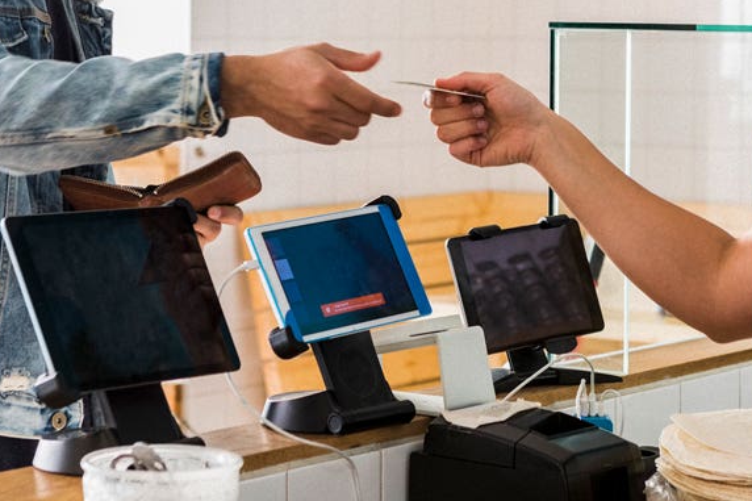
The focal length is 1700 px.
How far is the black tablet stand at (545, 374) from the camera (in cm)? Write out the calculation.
Edge pixels: (494, 391), (623, 378)
True span ≈ 17.9 cm
Span in pixels = √((623 − 494)² + (391 − 378)²) = 130 px
Depth = focal length × true span ÷ span in pixels = 1700 × 17.9 ÷ 130 = 234.1 cm
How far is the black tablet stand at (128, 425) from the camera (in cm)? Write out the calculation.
Edge pixels: (32, 465), (183, 428)
True span ≈ 16.5 cm
Span in pixels = √((183 − 32)² + (465 − 428)²) = 155 px
Depth = focal length × true span ÷ span in pixels = 1700 × 16.5 ÷ 155 = 181.0 cm
